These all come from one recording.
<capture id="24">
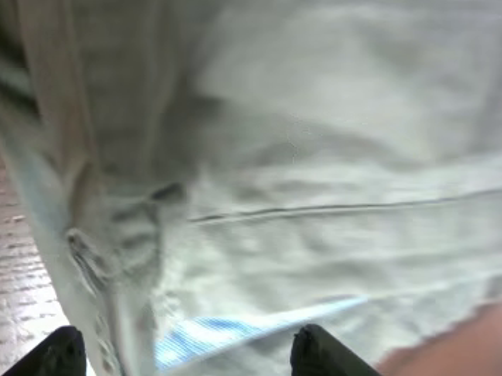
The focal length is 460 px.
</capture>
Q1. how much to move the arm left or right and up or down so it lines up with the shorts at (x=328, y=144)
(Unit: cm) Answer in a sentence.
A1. Correction is 5.0 cm to the right and 1.4 cm up.

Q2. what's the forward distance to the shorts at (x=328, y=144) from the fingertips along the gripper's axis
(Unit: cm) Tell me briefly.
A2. Still 8.3 cm.

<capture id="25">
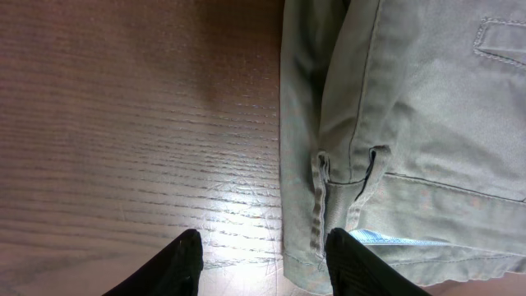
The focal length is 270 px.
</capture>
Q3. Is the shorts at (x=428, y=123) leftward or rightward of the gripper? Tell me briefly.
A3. right

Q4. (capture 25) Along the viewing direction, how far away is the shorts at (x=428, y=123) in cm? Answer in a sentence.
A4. The camera is 15.2 cm from the shorts at (x=428, y=123).

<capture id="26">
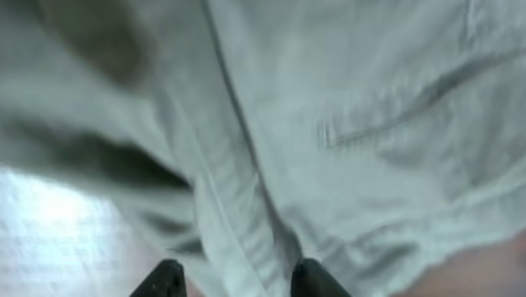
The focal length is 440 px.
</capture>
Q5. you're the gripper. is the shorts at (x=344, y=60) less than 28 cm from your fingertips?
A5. yes

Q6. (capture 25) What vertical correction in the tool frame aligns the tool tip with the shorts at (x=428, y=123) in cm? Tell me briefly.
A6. A correction of 1.8 cm up.

